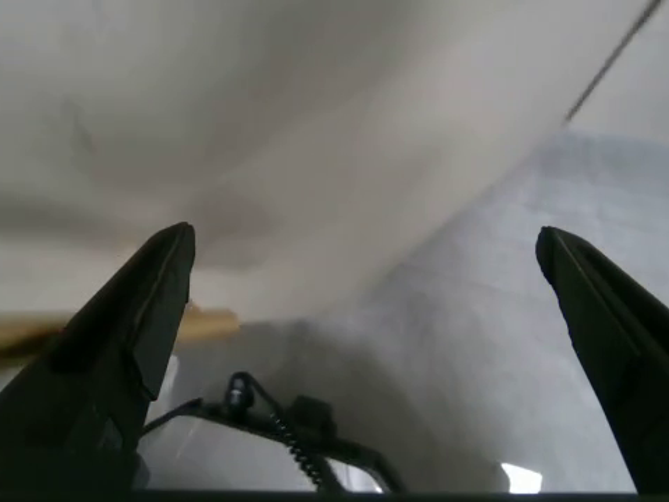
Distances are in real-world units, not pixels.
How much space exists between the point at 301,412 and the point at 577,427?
15.65 inches

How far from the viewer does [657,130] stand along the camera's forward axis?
0.539 meters

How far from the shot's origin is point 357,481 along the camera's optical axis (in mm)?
469

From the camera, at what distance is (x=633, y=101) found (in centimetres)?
49.3

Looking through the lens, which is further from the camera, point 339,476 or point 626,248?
point 626,248

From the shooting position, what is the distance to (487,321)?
0.689m

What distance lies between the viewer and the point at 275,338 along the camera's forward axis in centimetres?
75.8

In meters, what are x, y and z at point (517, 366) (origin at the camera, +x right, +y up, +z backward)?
(0.269, -0.169, -0.672)

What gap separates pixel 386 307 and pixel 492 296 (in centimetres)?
16.1

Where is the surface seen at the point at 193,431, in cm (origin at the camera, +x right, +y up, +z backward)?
(-16.0, -20.4, -51.7)

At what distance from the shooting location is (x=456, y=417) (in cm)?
68.2

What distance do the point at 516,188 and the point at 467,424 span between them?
0.362 m

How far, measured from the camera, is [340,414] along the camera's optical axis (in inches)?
28.33

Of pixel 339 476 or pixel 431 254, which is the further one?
pixel 431 254

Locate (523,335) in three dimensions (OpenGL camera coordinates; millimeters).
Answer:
(278, -125, -675)

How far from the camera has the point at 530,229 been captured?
691mm

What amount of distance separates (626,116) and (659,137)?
0.067 m

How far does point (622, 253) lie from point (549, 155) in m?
0.176

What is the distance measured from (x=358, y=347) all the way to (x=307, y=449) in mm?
264

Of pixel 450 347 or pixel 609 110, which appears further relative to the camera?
pixel 450 347

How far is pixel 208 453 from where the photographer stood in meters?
0.506
